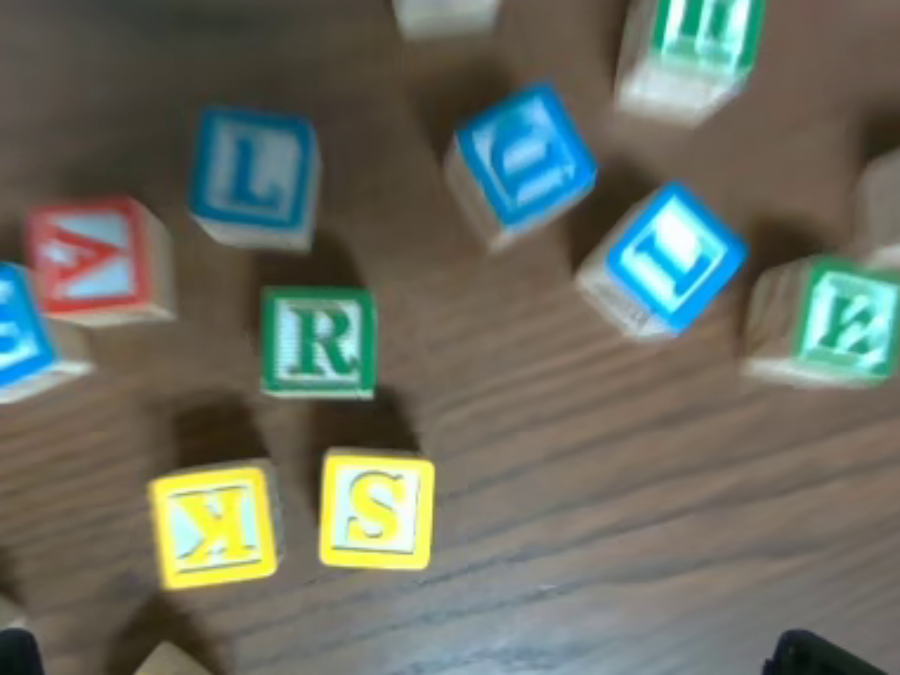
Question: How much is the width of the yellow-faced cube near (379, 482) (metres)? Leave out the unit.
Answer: 0.030

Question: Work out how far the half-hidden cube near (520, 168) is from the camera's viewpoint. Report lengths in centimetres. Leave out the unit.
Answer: 21.1

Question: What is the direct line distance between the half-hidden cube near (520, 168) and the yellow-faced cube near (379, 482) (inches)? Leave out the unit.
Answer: 3.7

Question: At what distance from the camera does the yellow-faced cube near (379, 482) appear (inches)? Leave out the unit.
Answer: 8.2

